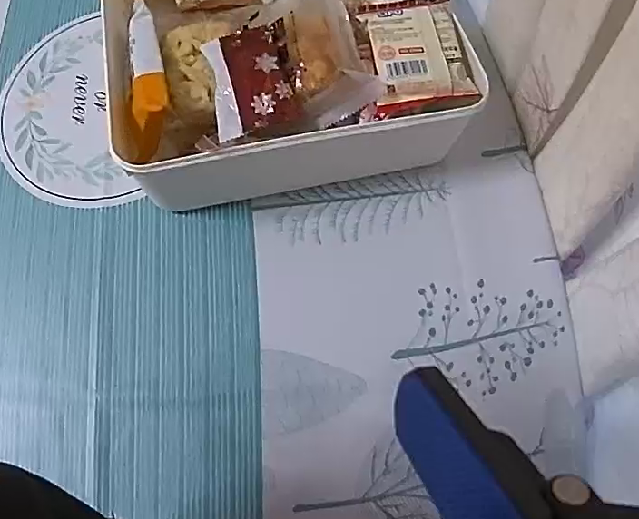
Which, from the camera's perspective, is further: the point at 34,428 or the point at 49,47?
the point at 49,47

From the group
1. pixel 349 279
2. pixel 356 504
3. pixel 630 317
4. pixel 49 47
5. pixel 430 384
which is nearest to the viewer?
pixel 430 384

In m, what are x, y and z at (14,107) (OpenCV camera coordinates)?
(-0.257, -0.131, 0.413)

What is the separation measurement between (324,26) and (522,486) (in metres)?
0.31

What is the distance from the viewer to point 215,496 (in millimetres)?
331

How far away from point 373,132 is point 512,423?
0.702 ft

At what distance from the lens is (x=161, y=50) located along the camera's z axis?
1.178ft

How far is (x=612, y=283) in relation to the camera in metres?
0.33

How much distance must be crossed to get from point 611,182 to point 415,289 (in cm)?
15.1

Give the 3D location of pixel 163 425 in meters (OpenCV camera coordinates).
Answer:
(-0.097, 0.110, 0.343)

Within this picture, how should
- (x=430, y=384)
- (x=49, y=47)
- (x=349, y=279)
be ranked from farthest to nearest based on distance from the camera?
(x=49, y=47) → (x=349, y=279) → (x=430, y=384)

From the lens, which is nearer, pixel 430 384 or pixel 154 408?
pixel 430 384

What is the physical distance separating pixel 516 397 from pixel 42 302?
0.34 m

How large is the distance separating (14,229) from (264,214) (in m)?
0.19

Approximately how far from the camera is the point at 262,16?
0.36 m

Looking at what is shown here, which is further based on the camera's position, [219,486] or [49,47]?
[49,47]

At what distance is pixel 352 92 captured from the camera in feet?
1.09

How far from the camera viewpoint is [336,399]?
356 mm

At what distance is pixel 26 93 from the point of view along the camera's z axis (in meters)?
0.42

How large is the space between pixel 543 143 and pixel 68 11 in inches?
17.14

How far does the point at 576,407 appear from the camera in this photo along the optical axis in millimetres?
361

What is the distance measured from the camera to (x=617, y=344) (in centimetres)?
32.1

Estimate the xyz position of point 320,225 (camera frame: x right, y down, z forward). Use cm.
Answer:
(0.1, -2.4, 39.2)
